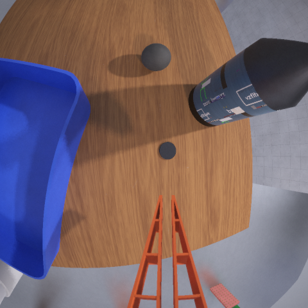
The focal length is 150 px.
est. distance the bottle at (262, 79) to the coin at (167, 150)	0.138 meters
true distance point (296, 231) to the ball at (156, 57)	2.855 meters
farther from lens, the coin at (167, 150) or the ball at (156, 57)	The coin
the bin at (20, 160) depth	0.146 meters
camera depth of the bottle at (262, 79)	0.084 meters
